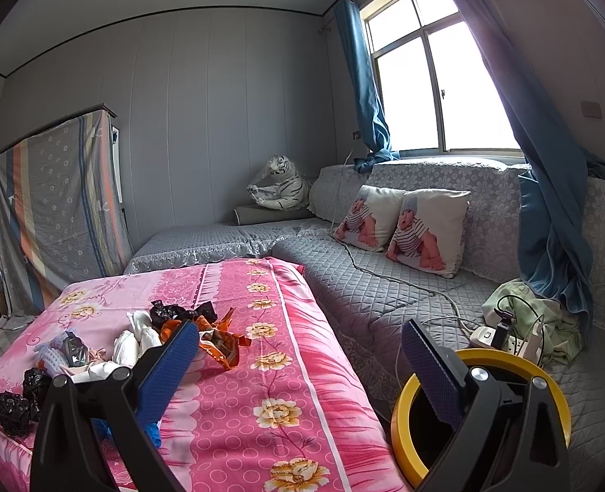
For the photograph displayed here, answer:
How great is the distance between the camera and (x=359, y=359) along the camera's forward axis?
0.66m

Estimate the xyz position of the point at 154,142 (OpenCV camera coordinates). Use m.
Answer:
(-1.408, -0.991, 1.935)

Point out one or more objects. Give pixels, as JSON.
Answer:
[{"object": "yellow-rimmed bin", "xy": [546, 371]}]

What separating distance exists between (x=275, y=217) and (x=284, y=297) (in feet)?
5.75

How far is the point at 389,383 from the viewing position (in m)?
0.55

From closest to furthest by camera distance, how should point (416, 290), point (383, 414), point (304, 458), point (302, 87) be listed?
point (304, 458)
point (383, 414)
point (416, 290)
point (302, 87)

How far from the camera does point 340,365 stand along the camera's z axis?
329 mm

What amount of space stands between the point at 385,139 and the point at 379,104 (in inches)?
13.53

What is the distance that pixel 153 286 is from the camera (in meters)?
0.56

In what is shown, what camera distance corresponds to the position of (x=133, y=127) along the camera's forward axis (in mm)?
1810

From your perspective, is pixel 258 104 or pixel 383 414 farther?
pixel 258 104

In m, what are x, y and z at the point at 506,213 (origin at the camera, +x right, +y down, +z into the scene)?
(0.815, -0.134, 0.751)

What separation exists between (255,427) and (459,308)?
656 millimetres

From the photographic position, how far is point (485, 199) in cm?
86.4

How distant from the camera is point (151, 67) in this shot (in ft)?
5.58

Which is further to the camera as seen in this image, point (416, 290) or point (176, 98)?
point (176, 98)

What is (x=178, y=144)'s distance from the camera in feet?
6.69

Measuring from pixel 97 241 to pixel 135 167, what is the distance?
2.736ft
